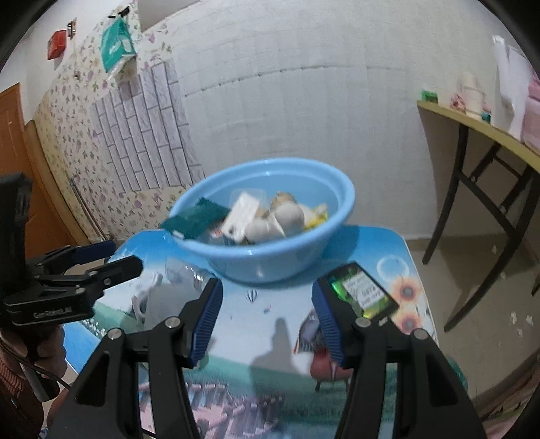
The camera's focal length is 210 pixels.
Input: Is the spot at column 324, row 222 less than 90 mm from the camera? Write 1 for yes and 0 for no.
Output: 0
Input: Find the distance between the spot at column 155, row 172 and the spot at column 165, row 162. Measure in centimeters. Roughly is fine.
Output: 9 cm.
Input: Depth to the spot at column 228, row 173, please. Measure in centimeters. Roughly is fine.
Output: 37 cm.
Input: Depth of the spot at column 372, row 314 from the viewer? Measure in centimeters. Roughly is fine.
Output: 18 cm.
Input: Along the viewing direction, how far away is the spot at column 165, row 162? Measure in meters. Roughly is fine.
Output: 0.85 m.
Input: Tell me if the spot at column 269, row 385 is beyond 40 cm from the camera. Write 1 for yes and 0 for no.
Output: 0
